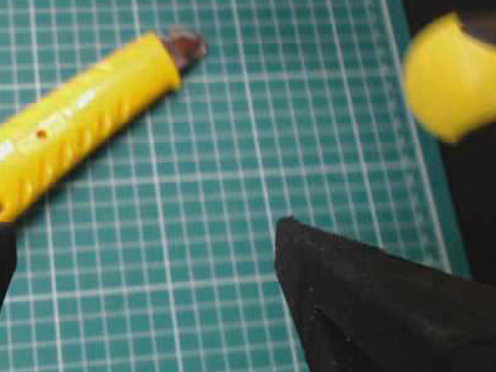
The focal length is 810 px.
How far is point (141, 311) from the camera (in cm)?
33.5
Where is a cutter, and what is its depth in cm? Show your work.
Location: (67, 128)
Opposite edges: (51, 92), (97, 148)
Apparent size = sqrt((97 - 51)^2 + (148 - 92)^2) = 72 px
True size: about 3.1 cm
Depth = focal length * true size / apparent size = 810 * 3.1 / 72 = 34.9 cm
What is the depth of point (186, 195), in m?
0.353
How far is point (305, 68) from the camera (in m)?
0.380
